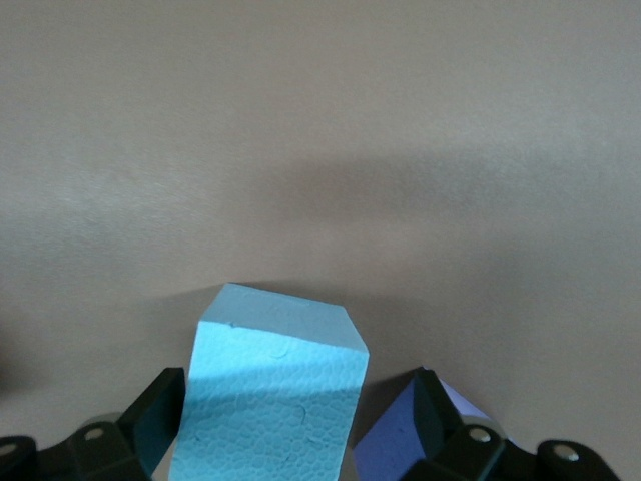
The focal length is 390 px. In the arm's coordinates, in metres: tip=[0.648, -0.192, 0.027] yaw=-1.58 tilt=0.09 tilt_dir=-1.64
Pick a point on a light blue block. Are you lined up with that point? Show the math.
Light blue block: at (278, 360)
Spot straight below the gripper: (299, 391)
Offset right in the picture: about -0.007 m
Offset up in the picture: about 0.026 m
Picture right, in the arm's axes = (cos(yaw), sin(yaw)) = (cos(-1.58), sin(-1.58)) = (-0.009, -1.000)
Picture up, in the arm's axes = (-sin(yaw), cos(yaw)) = (1.000, -0.009)
Move = offset right * picture right + offset up * picture up = -0.007 * (-0.009, -1.000) + 0.026 * (1.000, -0.009) = (0.026, 0.007) m
New position = tip + move = (0.648, -0.192) + (0.026, 0.007) = (0.674, -0.185) m
Distance to move = sqrt(0.026^2 + 0.007^2) = 0.027 m
Lined up (within 0.02 m)? 0.027 >= 0.02, so no
